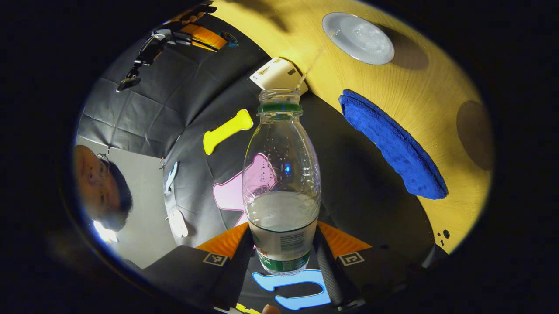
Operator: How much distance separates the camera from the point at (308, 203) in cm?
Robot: 9.5cm
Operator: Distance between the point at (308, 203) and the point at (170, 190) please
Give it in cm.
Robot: 102.0cm
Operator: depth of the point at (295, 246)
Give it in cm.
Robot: 9.4cm
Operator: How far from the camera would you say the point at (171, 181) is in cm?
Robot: 75.0cm
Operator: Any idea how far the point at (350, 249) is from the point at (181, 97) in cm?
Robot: 92.4cm
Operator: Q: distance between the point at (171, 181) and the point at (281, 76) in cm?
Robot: 96.2cm
